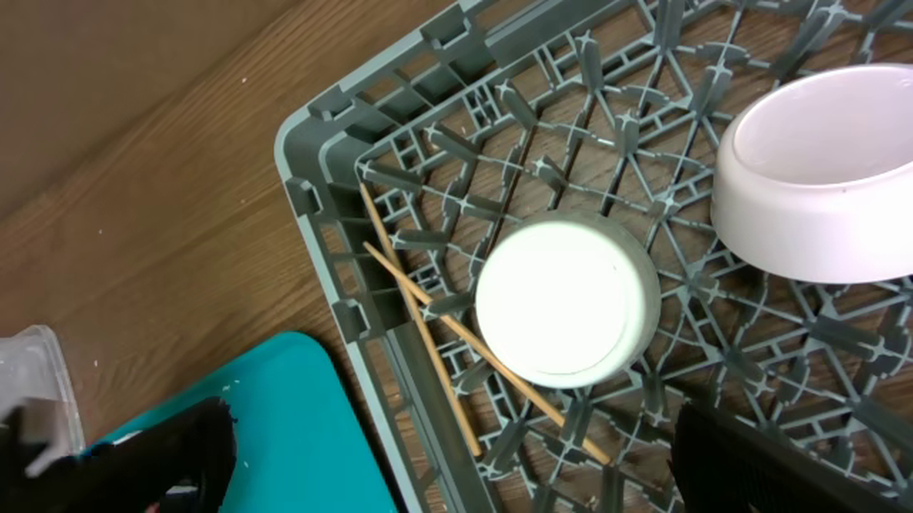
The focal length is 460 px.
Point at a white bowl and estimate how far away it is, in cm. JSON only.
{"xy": [813, 183], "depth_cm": 20.7}
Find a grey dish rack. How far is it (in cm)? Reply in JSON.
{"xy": [549, 104], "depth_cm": 35.8}
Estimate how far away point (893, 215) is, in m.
0.190
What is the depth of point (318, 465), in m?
0.440
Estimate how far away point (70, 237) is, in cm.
58.0
